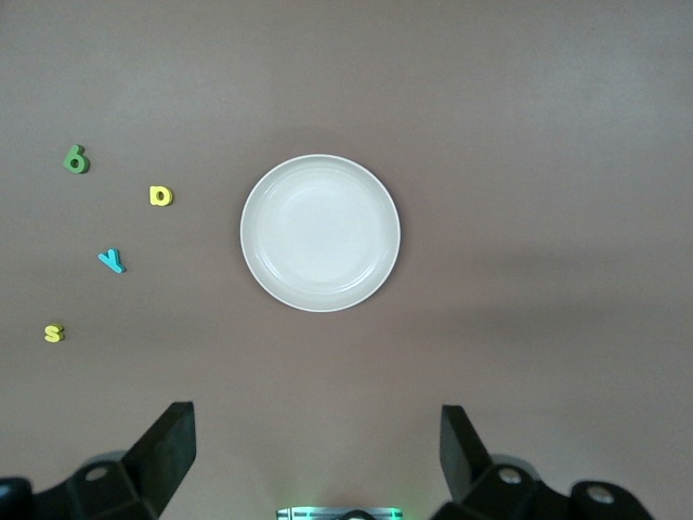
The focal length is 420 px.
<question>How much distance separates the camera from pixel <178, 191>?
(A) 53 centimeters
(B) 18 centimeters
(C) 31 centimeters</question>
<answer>A</answer>
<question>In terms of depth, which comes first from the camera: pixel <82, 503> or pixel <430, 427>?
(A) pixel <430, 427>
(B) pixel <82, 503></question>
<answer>B</answer>
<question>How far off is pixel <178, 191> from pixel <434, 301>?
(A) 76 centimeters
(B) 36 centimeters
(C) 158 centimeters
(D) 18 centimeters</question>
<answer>B</answer>
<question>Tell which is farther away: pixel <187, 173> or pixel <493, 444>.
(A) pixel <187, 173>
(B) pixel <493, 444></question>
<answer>B</answer>
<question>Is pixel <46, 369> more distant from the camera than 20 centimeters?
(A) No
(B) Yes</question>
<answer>B</answer>
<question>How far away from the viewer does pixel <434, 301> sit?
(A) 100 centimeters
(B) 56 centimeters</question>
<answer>B</answer>
